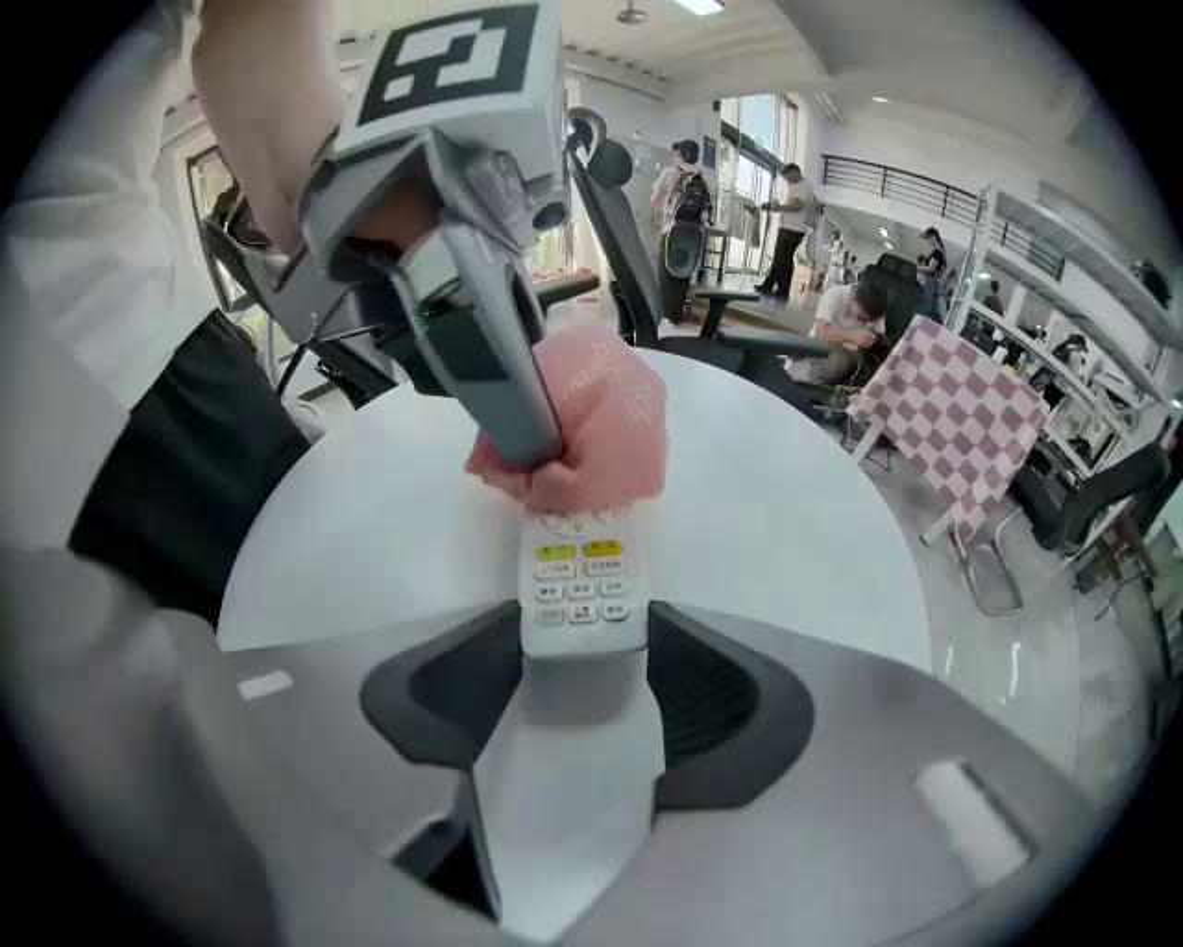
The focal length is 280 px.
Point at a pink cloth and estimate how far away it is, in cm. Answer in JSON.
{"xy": [605, 396], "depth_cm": 11.3}
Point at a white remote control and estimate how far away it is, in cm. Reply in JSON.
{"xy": [581, 570], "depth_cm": 10.2}
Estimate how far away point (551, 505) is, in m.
0.132
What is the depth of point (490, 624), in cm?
7.7
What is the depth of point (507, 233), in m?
0.094
